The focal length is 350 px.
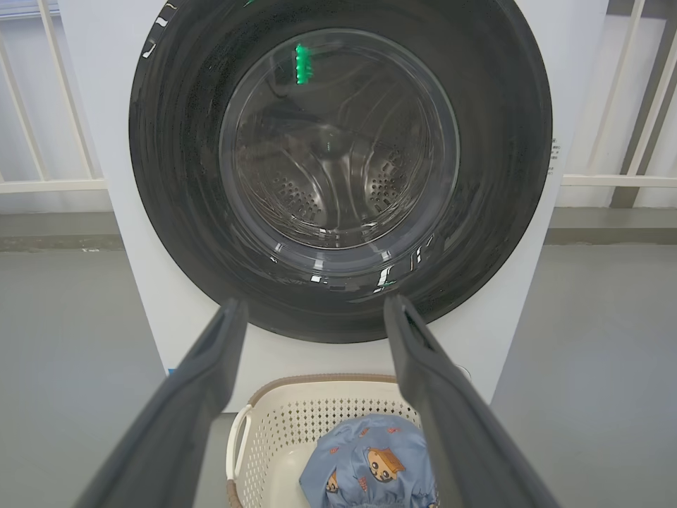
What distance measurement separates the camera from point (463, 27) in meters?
0.344

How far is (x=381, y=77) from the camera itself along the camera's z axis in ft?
1.320

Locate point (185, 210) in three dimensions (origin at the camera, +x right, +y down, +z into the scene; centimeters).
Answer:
(-19.1, -5.3, 42.7)

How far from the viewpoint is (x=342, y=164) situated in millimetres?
475

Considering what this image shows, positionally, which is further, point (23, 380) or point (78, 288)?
point (78, 288)

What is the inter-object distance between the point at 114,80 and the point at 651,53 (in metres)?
1.678

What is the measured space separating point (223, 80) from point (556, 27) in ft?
1.223

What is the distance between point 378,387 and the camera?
56.8 cm

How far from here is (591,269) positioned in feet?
3.899

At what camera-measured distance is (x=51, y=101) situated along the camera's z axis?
44.20 inches

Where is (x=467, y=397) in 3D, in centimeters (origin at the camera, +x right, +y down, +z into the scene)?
(2.6, 3.0, 7.3)

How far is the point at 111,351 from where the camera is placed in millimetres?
795

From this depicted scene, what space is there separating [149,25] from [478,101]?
14.28 inches

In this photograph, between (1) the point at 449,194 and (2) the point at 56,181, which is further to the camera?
(2) the point at 56,181

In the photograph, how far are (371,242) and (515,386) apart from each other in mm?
474

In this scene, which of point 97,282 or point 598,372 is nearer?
point 598,372

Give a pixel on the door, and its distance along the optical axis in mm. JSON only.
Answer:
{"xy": [510, 142], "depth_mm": 393}

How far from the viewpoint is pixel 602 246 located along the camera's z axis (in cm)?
136.2
